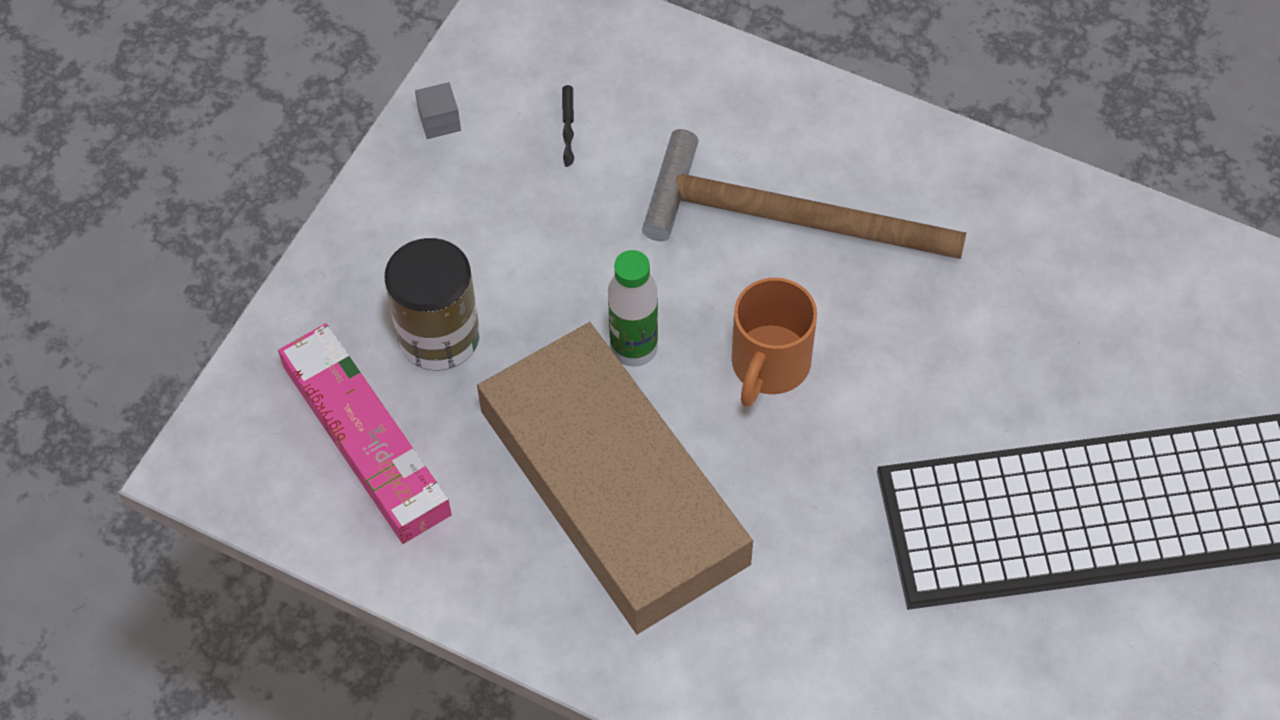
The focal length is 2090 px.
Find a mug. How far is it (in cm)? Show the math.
Pixel: (774, 325)
Edges: (770, 393), (777, 278)
Apparent size = √((777 − 770)² + (393 − 278)²) = 115 px
True size ≈ 10.2 cm
Depth = focal length × true size ÷ apparent size = 2090 × 10.2 ÷ 115 = 185.4 cm
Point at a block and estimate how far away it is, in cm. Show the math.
Pixel: (438, 110)
Edges: (432, 86), (444, 134)
Apparent size = √((444 − 432)² + (134 − 86)²) = 49 px
True size ≈ 4.7 cm
Depth = focal length × true size ÷ apparent size = 2090 × 4.7 ÷ 49 = 200.5 cm
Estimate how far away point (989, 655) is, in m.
1.72
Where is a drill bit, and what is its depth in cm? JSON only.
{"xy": [568, 122], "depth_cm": 198.2}
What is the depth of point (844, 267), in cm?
191.0
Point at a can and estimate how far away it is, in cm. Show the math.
Pixel: (432, 303)
Edges: (391, 310), (474, 297)
Apparent size = √((474 − 391)² + (310 − 297)²) = 84 px
True size ≈ 7.1 cm
Depth = focal length × true size ÷ apparent size = 2090 × 7.1 ÷ 84 = 176.7 cm
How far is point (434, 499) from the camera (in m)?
1.76
